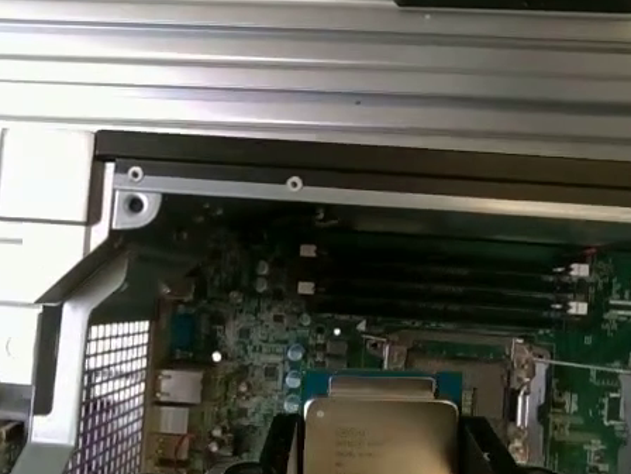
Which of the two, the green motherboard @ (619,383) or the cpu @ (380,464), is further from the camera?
the green motherboard
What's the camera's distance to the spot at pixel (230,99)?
36.6 cm
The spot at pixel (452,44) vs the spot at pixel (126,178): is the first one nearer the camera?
no
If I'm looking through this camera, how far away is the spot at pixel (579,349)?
30.6 cm
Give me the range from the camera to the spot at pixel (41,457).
18.0 cm
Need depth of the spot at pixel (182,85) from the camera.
36.9 cm
